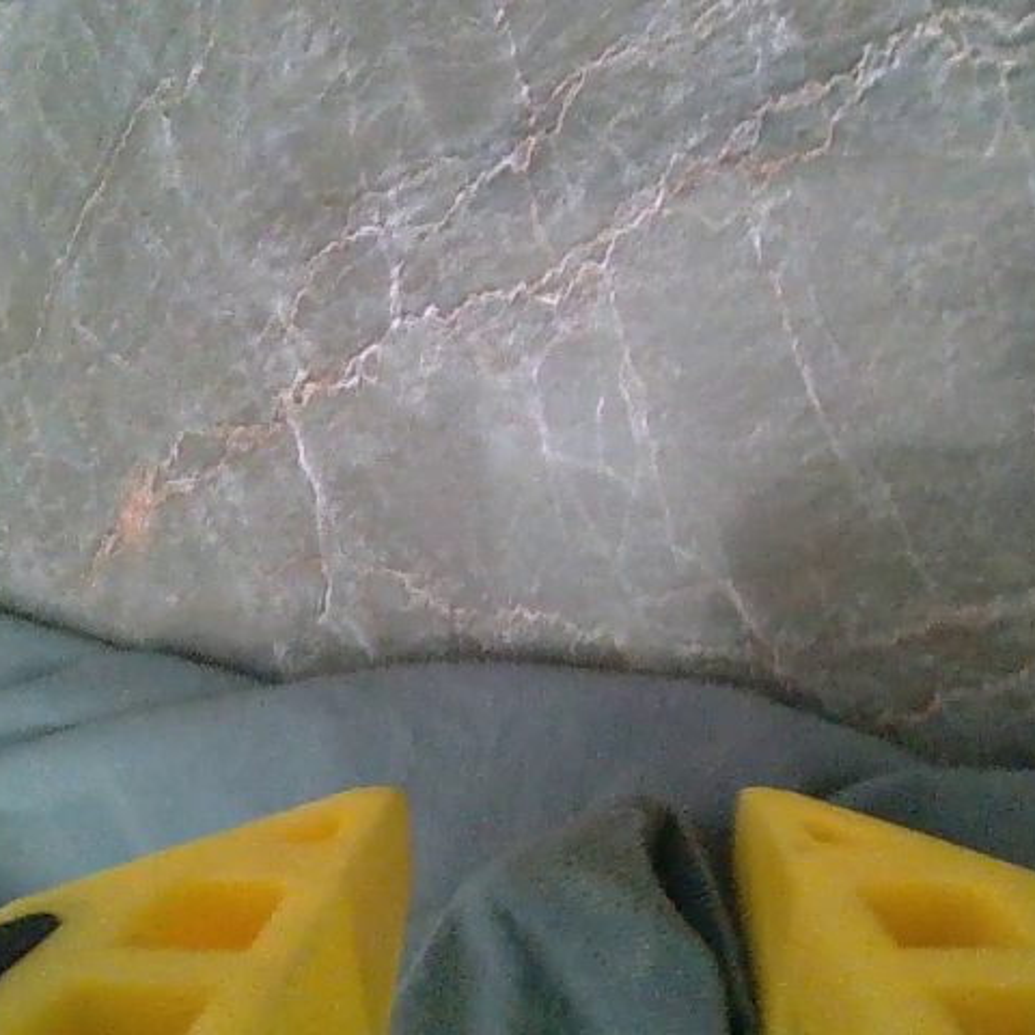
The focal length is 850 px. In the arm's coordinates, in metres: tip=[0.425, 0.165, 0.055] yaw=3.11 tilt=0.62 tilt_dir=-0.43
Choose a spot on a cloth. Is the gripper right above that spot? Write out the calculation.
Cloth: pixel (42, 755)
Spot straight below the gripper: (680, 733)
Offset right in the picture ≈ -0.154 m
Offset up in the picture ≈ -0.044 m
Picture right, in the arm's axes = (cos(yaw), sin(yaw)) = (cos(3.11), sin(3.11)) = (-1.000, 0.032)
Picture up, in the arm's axes = (-sin(yaw), cos(yaw)) = (-0.032, -1.000)
Move = offset right * picture right + offset up * picture up = -0.154 * (-1.000, 0.032) + (-0.044) * (-0.032, -1.000) = (0.155, 0.039) m
New position = tip + move = (0.425, 0.165) + (0.155, 0.039) = (0.580, 0.204) m
Distance to move = sqrt(0.155^2 + 0.039^2) = 0.160 m
Lined up (within 0.02 m)? 0.160 >= 0.02, so no
